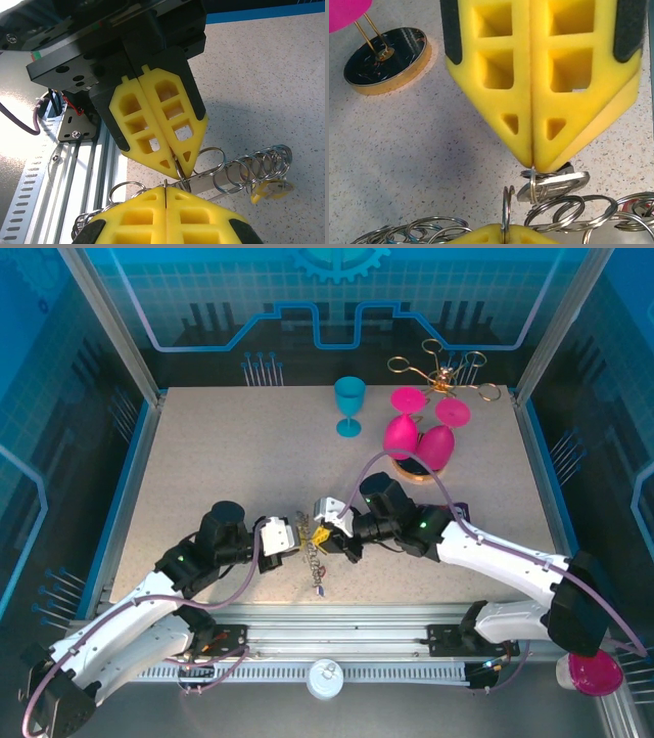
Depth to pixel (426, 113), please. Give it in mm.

404 millimeters

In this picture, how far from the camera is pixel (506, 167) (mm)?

314 millimeters

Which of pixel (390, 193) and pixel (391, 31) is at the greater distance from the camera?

pixel (391, 31)

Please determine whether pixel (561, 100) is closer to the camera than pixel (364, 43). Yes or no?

yes

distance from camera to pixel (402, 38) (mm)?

514 millimeters

